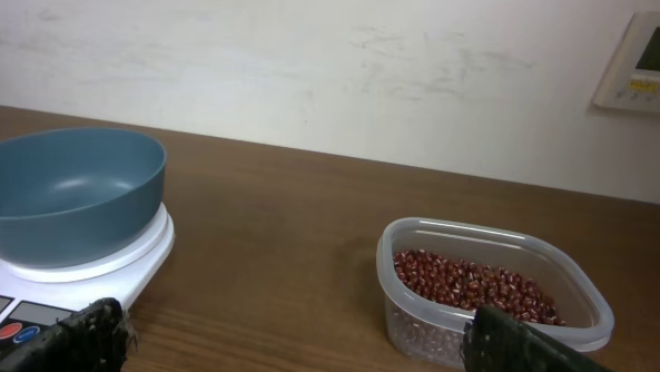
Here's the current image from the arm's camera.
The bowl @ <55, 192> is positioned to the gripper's left.
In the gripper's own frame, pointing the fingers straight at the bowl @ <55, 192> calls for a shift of 25.6 centimetres to the left and 8.7 centimetres down.
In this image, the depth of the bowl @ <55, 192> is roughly 37.1 centimetres.
